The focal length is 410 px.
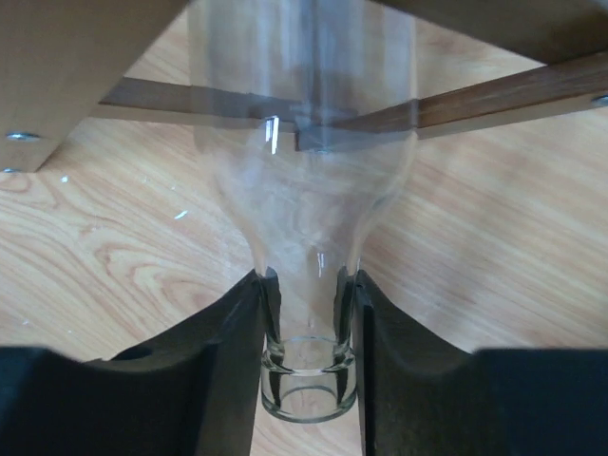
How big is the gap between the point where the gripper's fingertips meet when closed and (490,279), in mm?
87

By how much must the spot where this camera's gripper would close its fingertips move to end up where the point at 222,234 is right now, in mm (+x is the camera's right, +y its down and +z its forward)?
(-41, -16, 49)

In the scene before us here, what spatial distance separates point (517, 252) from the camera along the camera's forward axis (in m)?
0.176

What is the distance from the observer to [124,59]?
0.072 metres

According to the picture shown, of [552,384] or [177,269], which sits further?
[177,269]

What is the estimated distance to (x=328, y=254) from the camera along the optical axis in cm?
11.8

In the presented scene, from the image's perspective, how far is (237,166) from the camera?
0.116 meters

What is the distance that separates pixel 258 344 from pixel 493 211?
118 mm

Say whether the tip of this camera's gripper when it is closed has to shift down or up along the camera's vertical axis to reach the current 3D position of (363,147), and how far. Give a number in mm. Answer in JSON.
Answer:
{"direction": "up", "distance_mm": 41}

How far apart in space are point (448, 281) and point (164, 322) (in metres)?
0.139

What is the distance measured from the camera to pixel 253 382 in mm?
119

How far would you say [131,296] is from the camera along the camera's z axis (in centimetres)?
20.9

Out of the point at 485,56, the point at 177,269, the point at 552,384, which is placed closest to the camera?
the point at 552,384

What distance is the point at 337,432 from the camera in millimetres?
195

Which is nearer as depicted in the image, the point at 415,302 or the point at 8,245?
the point at 415,302

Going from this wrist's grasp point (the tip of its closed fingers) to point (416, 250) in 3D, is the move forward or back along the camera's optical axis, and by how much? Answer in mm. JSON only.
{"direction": "forward", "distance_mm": 34}

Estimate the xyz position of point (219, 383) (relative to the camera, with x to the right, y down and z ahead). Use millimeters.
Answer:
(-17, 31, 82)

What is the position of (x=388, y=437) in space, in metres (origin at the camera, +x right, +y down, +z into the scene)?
(0.014, 0.035, 0.068)

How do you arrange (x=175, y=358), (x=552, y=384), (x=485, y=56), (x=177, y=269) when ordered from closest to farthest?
(x=552, y=384)
(x=175, y=358)
(x=485, y=56)
(x=177, y=269)

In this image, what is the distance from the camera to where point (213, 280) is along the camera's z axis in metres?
0.201

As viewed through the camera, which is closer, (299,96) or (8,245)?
(299,96)

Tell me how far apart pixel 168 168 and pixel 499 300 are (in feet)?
0.546

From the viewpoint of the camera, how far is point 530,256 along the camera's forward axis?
0.175m

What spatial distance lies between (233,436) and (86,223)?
157mm

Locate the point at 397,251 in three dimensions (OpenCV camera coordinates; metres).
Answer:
(0.043, 0.011, 0.185)

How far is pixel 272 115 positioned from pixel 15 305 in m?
0.194
